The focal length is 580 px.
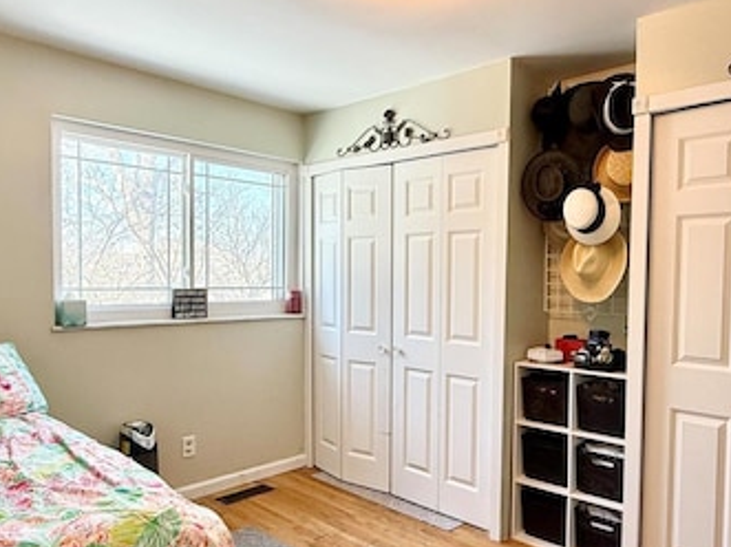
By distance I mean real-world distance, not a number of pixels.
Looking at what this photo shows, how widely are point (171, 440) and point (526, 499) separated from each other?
197cm

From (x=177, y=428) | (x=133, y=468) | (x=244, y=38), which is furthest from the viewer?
(x=177, y=428)

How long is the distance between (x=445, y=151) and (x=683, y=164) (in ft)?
4.03

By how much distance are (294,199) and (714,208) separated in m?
2.64

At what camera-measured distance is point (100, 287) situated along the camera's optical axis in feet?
10.6

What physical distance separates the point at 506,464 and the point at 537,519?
1.01ft

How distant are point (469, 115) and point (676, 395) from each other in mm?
1687

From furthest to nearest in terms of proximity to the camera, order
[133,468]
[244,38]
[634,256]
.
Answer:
[244,38] > [634,256] > [133,468]

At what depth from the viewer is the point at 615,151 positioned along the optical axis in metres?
2.63

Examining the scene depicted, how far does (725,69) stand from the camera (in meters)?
2.08

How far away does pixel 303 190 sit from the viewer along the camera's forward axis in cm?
402

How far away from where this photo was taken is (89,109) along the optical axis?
312 cm

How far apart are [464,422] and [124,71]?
8.41ft

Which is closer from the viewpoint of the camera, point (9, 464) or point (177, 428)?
point (9, 464)

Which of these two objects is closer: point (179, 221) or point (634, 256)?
point (634, 256)

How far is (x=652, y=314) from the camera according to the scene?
228 centimetres

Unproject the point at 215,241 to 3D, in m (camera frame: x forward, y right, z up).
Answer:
(3.65, -0.88, 0.18)

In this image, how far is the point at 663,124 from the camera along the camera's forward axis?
2261mm

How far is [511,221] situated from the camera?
2.82 metres

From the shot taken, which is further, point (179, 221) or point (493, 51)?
point (179, 221)

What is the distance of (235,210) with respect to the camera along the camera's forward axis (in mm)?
3746

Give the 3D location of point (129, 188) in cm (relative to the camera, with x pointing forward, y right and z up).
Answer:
(332, -125, 45)

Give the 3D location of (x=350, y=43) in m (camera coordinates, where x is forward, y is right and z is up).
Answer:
(2.75, -0.05, 1.05)
